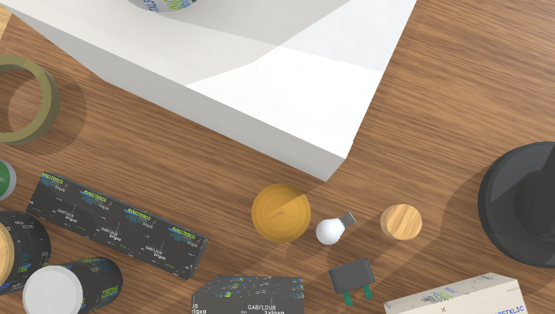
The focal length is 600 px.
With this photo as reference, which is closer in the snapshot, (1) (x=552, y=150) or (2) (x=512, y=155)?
(1) (x=552, y=150)

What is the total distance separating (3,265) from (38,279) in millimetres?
62

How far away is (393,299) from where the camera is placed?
64.6 centimetres

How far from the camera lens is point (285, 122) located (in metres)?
0.415

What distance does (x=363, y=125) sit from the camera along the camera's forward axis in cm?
66.6

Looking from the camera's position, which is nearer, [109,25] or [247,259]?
[109,25]

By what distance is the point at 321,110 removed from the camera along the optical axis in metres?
0.416

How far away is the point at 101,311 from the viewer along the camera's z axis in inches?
25.69

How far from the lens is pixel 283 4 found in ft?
1.392

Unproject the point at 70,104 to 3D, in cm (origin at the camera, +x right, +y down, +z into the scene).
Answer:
(-23.2, -5.9, 67.7)

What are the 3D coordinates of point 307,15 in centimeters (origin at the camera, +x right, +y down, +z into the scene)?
(2.1, -9.9, 42.3)

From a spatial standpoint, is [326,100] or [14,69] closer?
[326,100]

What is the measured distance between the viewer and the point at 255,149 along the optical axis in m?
0.662

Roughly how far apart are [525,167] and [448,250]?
0.117 meters

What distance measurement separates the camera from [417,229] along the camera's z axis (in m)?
0.613

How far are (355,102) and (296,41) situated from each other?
2.32 inches

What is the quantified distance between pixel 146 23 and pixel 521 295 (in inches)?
16.35

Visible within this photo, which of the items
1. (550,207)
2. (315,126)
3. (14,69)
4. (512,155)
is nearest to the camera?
(315,126)

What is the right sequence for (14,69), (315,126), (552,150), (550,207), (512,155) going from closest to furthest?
(315,126)
(550,207)
(552,150)
(512,155)
(14,69)

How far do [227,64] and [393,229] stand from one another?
28.2cm

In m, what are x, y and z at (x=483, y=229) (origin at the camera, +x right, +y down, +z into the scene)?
(0.221, 0.078, 0.647)

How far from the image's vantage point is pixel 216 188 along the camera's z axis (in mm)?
663

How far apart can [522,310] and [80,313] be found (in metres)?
0.405
